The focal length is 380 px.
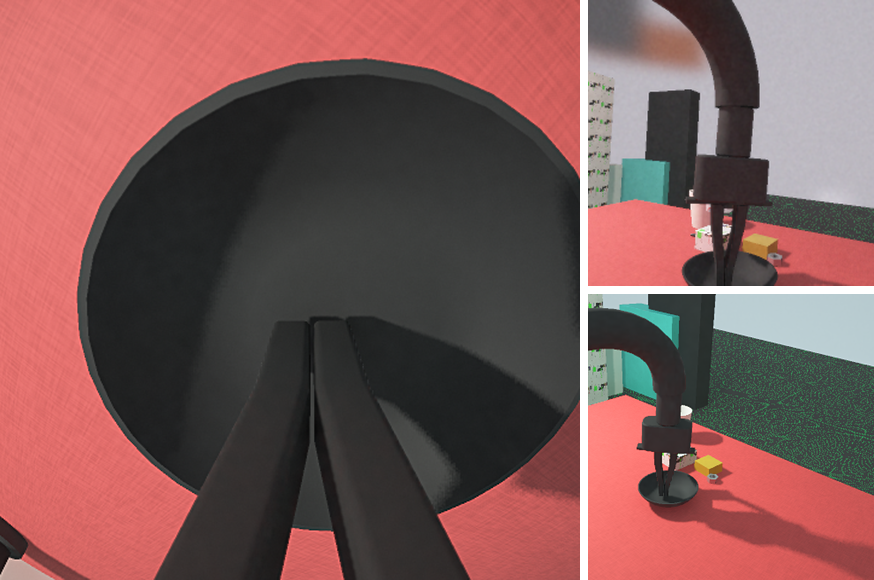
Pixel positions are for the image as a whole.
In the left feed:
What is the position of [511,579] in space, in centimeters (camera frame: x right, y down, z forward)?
(18.5, 24.7, 21.4)

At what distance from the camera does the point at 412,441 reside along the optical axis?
0.399ft

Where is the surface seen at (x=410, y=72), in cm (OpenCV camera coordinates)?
(2.1, -3.8, 5.6)

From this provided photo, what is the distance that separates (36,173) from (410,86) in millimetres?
115

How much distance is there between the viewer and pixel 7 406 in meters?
0.16

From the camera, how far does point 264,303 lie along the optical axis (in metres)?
0.11

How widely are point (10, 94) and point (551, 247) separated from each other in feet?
0.56

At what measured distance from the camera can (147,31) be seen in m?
0.08

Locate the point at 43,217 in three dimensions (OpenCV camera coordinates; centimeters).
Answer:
(-8.5, -2.5, 10.9)

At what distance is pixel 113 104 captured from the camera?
0.305ft

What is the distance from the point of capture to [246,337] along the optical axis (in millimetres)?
117

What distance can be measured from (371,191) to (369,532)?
77mm

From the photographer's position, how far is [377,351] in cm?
11.6

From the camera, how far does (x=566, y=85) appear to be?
0.08 metres

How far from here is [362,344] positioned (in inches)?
4.53
